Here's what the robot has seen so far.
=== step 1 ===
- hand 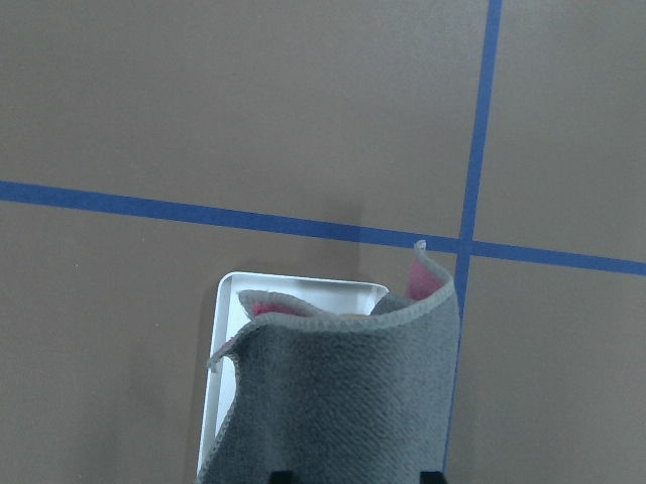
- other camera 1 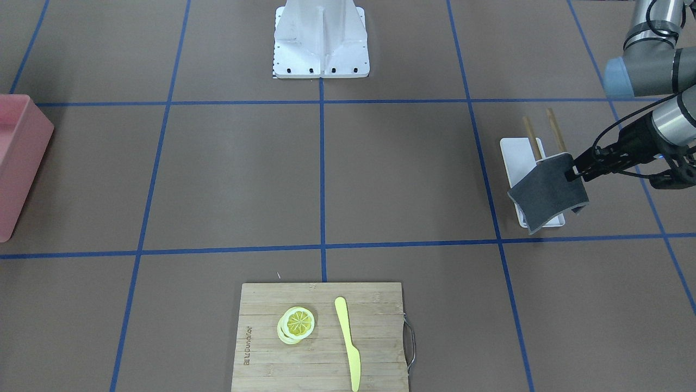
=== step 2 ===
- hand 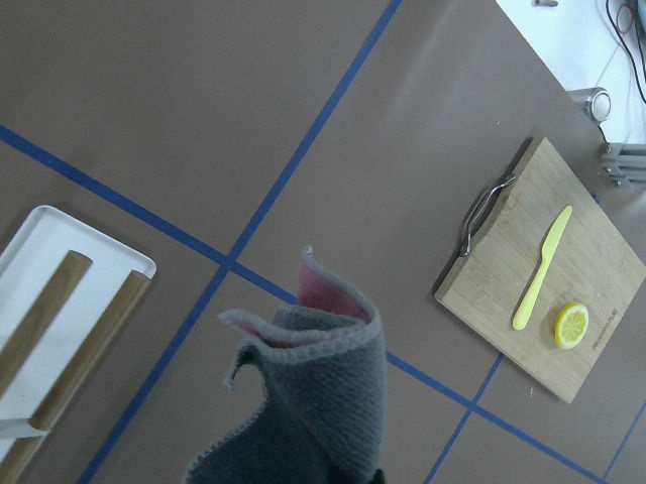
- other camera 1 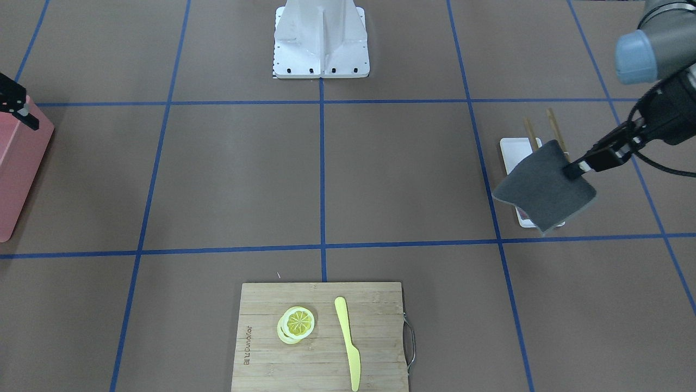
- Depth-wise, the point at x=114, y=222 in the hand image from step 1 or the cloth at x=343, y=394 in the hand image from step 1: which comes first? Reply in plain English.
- The cloth at x=343, y=394 in the hand image from step 1, I think.
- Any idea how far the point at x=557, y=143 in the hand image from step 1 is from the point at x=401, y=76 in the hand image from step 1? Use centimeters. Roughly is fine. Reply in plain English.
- Best guess: 13 cm.
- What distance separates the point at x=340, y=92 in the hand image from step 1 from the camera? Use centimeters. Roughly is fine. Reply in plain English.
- Roughly 29 cm from the viewpoint.
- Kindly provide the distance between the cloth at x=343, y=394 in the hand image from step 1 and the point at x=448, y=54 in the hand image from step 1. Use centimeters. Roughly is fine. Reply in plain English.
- It comes to 24 cm.
